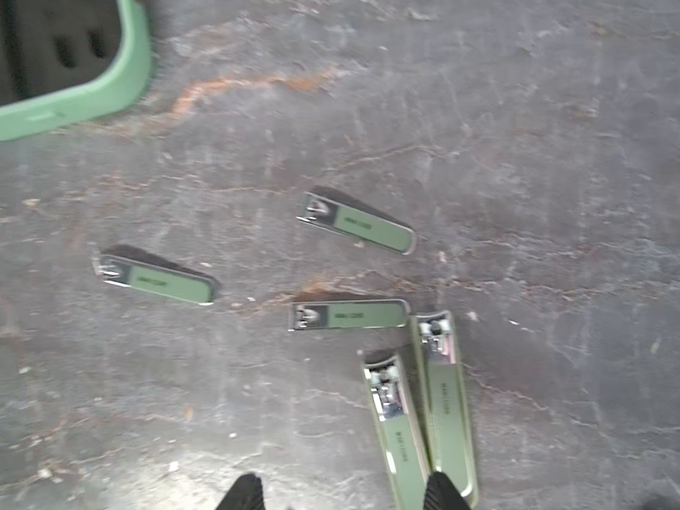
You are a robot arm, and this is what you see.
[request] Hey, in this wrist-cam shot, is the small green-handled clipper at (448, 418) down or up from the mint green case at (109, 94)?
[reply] Down
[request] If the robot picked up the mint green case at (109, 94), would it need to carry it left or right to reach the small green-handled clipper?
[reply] Right
